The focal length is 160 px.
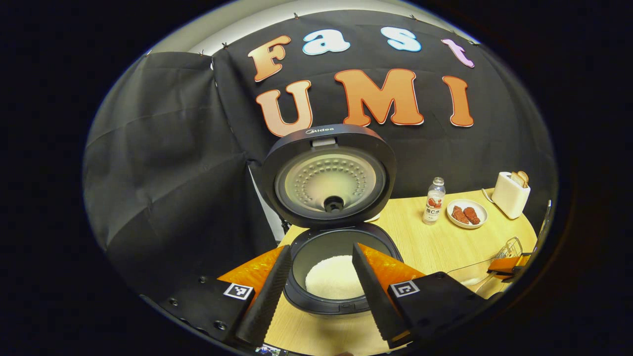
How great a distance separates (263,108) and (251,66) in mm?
349

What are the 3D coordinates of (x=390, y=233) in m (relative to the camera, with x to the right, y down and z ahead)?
(0.251, 0.208, 0.469)

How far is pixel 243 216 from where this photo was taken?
34.73 inches

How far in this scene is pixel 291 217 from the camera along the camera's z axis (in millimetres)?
338

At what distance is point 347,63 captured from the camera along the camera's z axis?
529 mm

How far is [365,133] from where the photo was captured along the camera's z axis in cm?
19.5

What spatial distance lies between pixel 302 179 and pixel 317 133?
106 mm

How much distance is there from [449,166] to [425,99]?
0.392 metres

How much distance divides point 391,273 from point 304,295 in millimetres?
205

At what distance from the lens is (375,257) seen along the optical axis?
0.109m

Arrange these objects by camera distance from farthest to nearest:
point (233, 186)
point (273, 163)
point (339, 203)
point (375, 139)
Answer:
point (233, 186), point (339, 203), point (273, 163), point (375, 139)

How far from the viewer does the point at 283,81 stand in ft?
2.127

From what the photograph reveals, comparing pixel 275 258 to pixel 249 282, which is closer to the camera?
pixel 249 282

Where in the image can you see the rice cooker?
[336, 277]

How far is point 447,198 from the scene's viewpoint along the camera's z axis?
1.941 feet

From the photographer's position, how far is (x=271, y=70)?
2.088ft

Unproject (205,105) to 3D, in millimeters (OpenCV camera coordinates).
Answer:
(-645, -488, 657)

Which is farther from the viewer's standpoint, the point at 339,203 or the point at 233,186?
the point at 233,186
